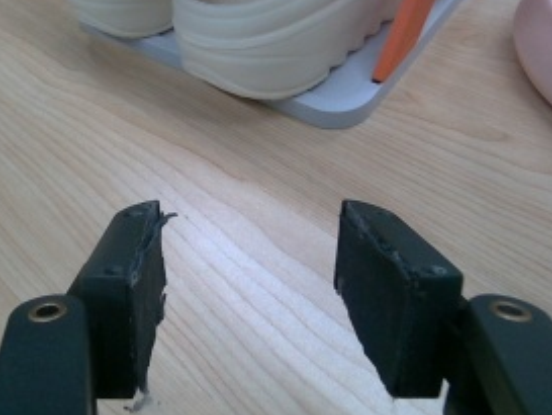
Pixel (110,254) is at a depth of 8 cm.
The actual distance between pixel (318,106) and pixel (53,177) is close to 15 cm.
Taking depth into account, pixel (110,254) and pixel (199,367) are 11 cm apart.
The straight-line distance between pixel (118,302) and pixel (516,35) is 25 cm.
